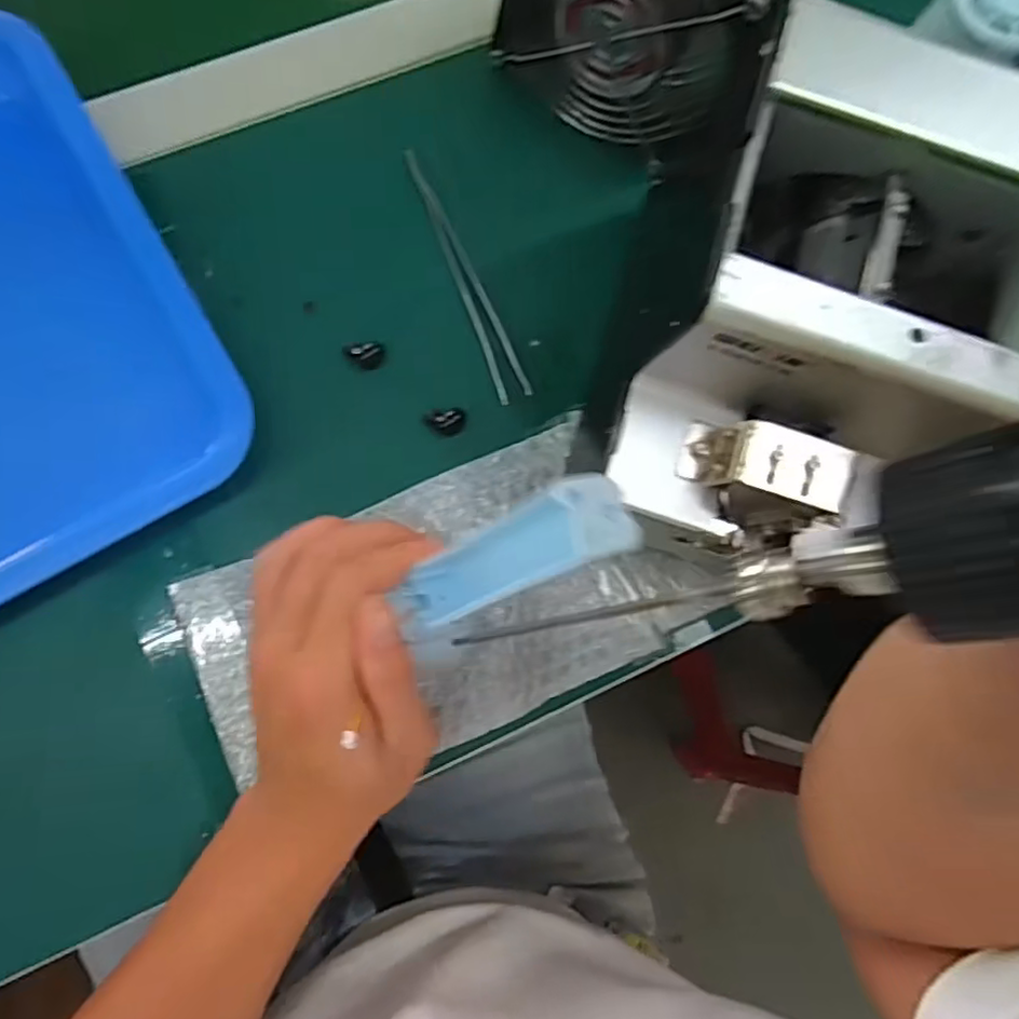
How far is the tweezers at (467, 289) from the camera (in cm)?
36.3
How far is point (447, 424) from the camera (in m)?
0.351
